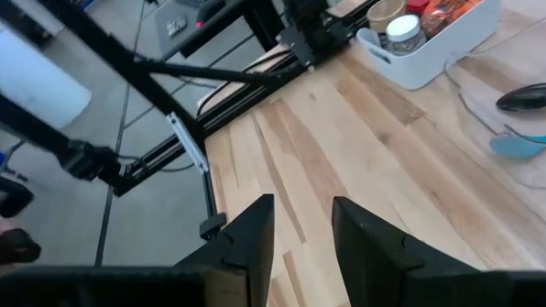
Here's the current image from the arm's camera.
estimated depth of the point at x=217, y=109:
76 centimetres
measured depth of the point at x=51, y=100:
395 centimetres
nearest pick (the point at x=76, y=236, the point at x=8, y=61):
the point at x=76, y=236
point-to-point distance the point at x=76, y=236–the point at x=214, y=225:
250 centimetres
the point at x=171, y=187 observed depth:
222 centimetres
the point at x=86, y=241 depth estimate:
235 centimetres
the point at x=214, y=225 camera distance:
55 centimetres
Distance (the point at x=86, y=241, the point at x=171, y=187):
86 centimetres
